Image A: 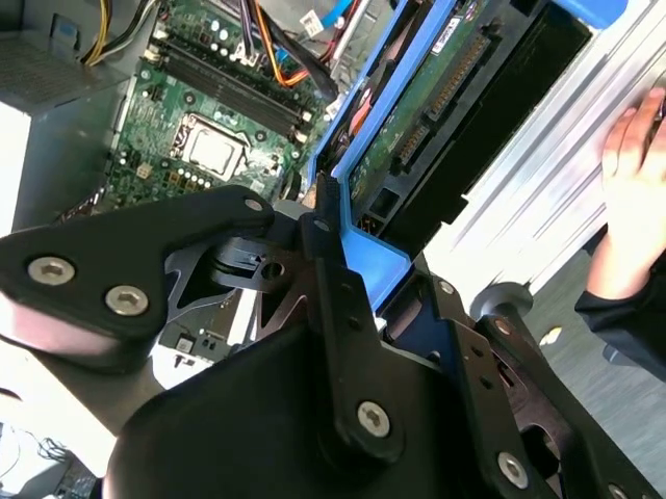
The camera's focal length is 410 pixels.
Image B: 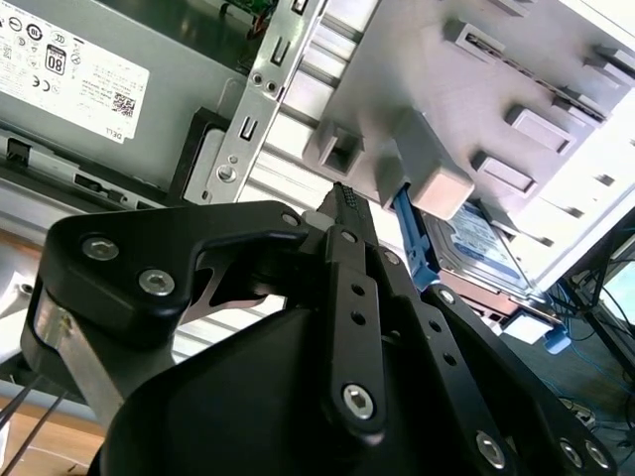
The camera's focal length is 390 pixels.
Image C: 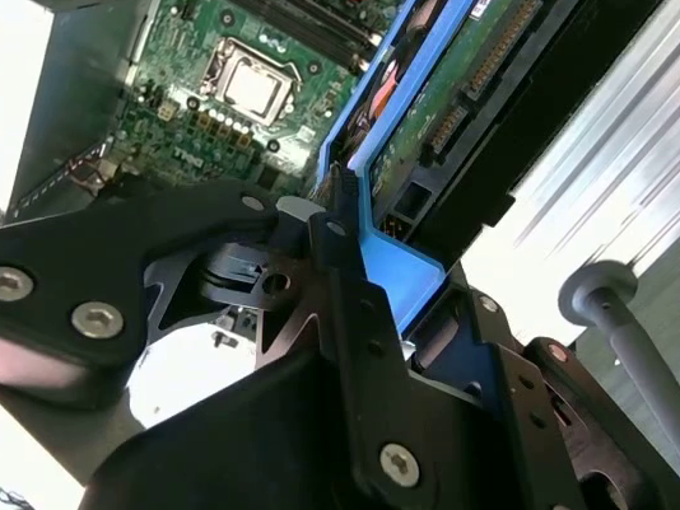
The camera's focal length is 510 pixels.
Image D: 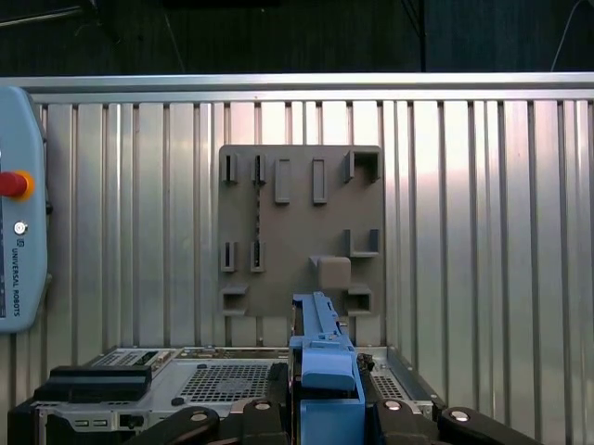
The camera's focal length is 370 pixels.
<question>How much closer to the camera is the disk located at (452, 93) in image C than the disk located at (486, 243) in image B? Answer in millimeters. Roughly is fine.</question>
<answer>183 millimetres.</answer>
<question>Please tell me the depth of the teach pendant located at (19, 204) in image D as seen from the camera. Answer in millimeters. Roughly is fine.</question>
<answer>~426 millimetres.</answer>
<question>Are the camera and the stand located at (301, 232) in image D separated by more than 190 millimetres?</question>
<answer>Yes.</answer>
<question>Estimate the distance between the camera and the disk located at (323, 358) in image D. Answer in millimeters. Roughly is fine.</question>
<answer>~127 millimetres.</answer>
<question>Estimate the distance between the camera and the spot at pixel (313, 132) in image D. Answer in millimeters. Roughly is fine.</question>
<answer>~472 millimetres.</answer>
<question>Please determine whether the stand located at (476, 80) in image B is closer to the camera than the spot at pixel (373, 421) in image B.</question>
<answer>No.</answer>
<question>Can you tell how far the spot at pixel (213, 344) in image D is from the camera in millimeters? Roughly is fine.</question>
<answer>~464 millimetres.</answer>
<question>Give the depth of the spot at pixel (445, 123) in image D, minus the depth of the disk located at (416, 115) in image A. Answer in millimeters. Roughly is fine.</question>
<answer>350 millimetres.</answer>
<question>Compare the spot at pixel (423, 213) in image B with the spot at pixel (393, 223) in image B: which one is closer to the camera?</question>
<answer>The spot at pixel (423, 213) in image B.</answer>
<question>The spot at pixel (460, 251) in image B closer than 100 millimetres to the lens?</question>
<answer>No.</answer>
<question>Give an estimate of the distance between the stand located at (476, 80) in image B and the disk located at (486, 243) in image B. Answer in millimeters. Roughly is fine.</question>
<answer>~135 millimetres.</answer>
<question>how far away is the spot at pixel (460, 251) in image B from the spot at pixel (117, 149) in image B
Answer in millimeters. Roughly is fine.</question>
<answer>~222 millimetres.</answer>
